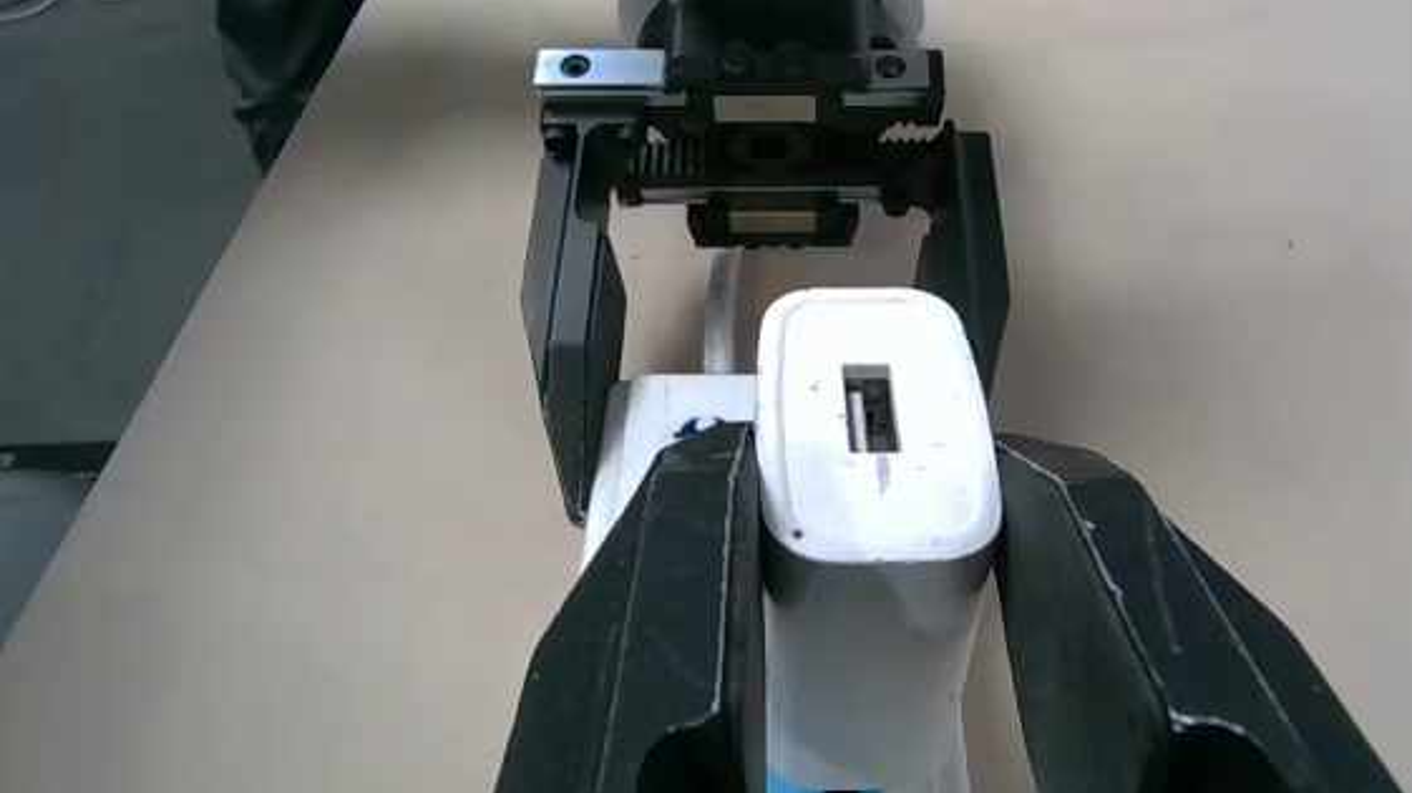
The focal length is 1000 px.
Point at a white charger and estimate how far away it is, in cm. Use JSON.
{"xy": [877, 434], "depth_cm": 9.8}
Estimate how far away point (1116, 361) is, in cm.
21.9
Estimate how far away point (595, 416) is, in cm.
16.7
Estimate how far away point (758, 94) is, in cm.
17.5
